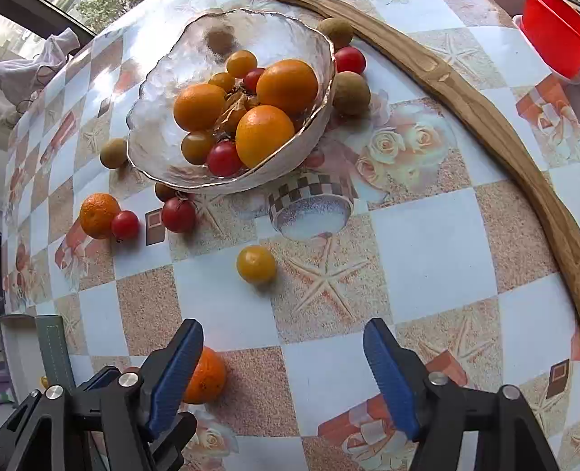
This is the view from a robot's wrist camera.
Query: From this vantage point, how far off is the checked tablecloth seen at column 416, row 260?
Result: about 13.9 centimeters
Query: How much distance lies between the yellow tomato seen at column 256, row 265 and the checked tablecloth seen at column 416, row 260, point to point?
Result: about 8.6 centimeters
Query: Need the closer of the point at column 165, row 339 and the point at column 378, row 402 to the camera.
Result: the point at column 378, row 402
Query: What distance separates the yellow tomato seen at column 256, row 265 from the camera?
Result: about 14.3 centimeters
